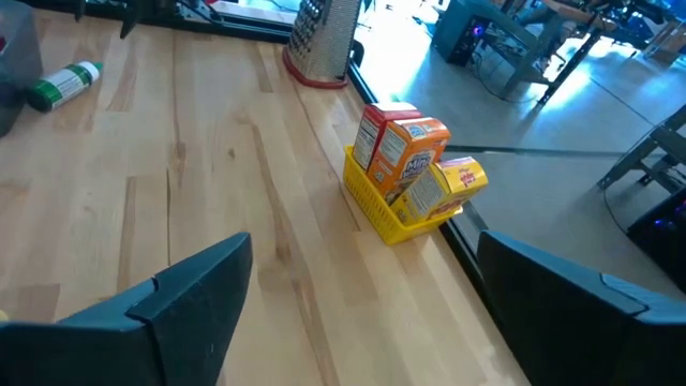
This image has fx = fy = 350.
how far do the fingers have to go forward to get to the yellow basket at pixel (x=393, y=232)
29.6 cm
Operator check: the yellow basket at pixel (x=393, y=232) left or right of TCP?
right
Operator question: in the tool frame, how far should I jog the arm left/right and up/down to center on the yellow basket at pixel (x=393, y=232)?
right by 5.6 cm / down by 14.8 cm
